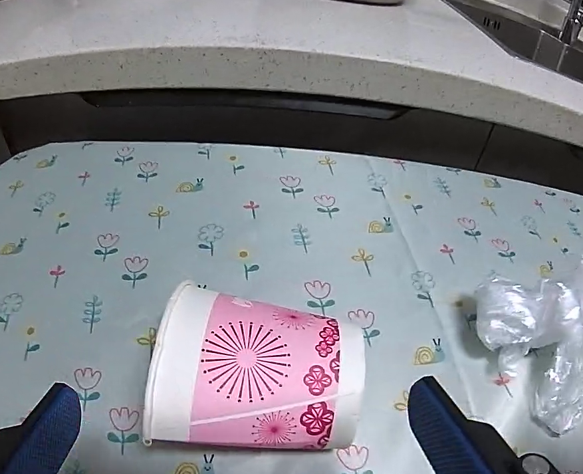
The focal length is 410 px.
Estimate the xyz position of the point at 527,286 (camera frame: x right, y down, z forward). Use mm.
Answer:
(167, 31, 252)

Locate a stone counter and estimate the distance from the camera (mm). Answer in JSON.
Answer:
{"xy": [106, 32], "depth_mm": 325}

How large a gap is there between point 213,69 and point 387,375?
265 millimetres

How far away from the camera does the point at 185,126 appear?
344 mm

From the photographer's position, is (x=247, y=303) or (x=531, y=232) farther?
(x=531, y=232)

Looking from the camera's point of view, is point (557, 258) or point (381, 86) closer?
point (557, 258)

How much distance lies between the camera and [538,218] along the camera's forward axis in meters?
0.308

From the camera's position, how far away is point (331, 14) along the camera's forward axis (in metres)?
0.399

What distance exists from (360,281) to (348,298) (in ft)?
0.050

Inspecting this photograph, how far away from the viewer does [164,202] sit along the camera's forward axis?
0.901 feet

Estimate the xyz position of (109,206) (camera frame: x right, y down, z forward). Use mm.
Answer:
(-128, -23, 269)

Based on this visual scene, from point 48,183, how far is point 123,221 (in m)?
0.088

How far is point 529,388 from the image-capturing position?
19.8 cm

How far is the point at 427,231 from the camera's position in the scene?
0.279 m

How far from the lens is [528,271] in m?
0.262

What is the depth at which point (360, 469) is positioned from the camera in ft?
0.541

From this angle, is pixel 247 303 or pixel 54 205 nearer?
pixel 247 303

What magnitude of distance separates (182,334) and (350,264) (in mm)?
129
